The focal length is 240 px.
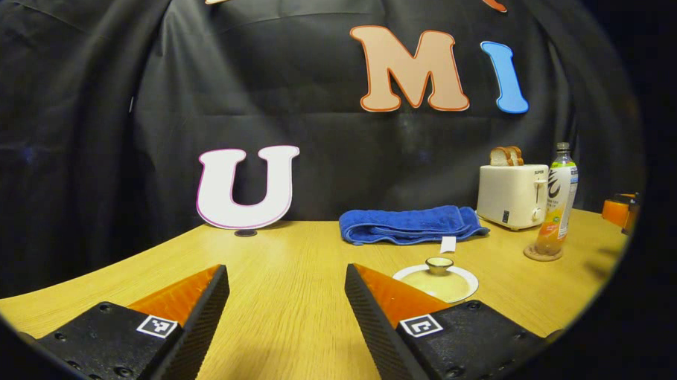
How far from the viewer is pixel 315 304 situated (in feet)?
0.820

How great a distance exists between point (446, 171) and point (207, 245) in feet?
2.131

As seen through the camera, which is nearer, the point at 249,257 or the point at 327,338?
the point at 327,338

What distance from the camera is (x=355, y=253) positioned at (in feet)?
1.402

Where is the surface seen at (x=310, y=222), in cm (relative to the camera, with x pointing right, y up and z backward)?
(-7.7, -10.6, -66.6)

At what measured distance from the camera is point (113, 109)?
0.379 m

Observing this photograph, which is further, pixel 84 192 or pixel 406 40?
pixel 406 40

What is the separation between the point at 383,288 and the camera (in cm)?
12.6

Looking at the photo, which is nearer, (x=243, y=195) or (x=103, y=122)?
(x=103, y=122)

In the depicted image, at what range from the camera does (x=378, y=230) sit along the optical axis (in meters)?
0.488

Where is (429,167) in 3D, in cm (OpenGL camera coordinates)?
(26.6, 6.5, -65.6)

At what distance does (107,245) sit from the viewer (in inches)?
15.35

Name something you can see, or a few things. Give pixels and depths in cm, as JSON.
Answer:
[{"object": "white saucer", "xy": [408, 275], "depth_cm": 30.1}, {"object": "folded blue towel", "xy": [408, 224], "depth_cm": 51.6}]

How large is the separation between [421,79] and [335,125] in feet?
0.995

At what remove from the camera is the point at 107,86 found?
33.9 centimetres

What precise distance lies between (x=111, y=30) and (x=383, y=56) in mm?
817

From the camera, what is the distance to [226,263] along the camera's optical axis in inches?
13.28

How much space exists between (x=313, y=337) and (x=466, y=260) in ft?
0.940
